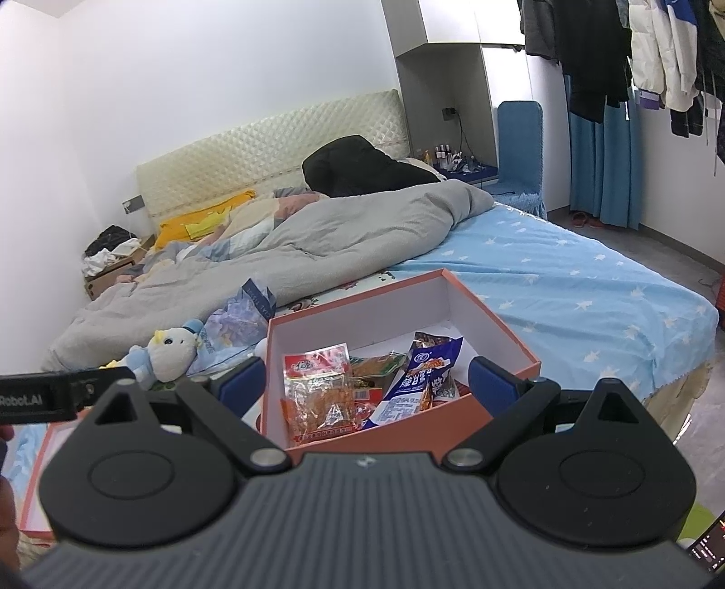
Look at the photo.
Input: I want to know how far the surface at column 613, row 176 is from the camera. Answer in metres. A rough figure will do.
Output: Roughly 1.77 m
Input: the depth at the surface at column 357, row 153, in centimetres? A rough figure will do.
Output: Roughly 134 cm
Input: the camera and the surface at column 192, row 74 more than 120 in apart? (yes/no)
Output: No
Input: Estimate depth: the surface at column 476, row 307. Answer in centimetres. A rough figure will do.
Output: Roughly 51 cm
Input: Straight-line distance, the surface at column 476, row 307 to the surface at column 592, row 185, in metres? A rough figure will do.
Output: Roughly 2.23 m
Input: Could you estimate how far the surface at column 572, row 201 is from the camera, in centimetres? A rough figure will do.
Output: Roughly 224 cm
